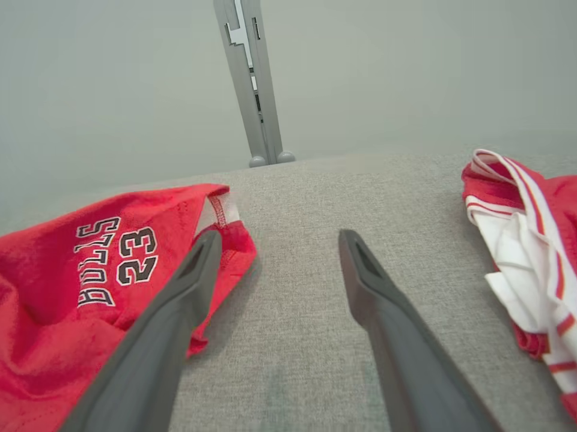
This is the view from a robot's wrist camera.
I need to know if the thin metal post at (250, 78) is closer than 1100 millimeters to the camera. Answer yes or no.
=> Yes
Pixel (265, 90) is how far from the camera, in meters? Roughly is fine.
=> 0.57 meters
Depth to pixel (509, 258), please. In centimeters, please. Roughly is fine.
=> 16 centimeters
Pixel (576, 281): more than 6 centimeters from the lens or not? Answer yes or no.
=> Yes
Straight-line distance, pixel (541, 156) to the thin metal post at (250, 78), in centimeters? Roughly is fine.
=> 46 centimeters
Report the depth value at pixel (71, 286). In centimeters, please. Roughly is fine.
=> 17 centimeters
